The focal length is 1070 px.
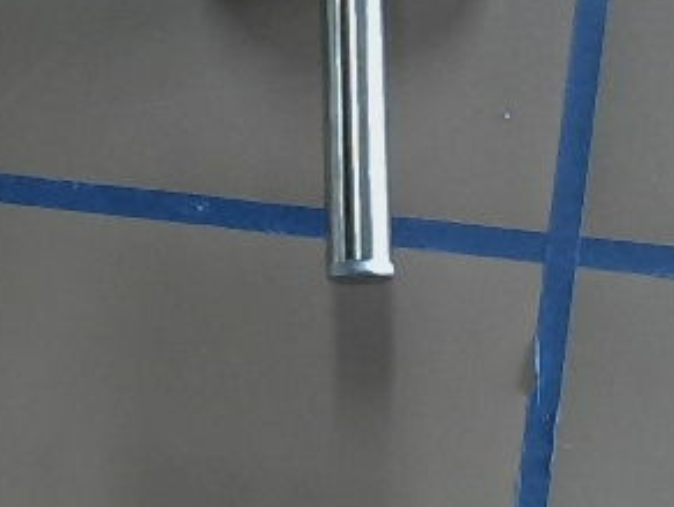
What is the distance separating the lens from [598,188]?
0.339 m

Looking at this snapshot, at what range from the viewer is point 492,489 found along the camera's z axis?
0.336 m

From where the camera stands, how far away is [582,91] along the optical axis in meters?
0.341

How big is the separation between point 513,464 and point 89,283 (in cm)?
15.0

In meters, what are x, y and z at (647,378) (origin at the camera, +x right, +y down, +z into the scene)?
(0.098, 0.039, 0.333)

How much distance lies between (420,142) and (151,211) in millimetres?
91

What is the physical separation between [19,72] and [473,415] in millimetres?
189

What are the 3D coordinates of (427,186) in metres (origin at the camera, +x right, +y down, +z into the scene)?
(0.029, -0.022, 0.346)

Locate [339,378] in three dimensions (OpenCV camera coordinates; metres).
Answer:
(0.001, 0.040, 0.345)

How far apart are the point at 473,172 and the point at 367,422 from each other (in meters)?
0.088

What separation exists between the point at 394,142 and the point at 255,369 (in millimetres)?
86

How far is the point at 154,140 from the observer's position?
1.175 ft

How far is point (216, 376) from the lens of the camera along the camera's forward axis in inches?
13.78

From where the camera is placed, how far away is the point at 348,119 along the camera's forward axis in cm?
29.9

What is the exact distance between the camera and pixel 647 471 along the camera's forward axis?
33.1 centimetres

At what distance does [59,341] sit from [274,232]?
80 millimetres

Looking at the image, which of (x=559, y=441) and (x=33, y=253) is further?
(x=33, y=253)

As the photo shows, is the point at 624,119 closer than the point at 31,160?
Yes

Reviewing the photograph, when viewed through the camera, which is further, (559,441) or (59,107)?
(59,107)

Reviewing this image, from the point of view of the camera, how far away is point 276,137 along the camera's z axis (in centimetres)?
35.3

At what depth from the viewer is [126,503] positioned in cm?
35.0
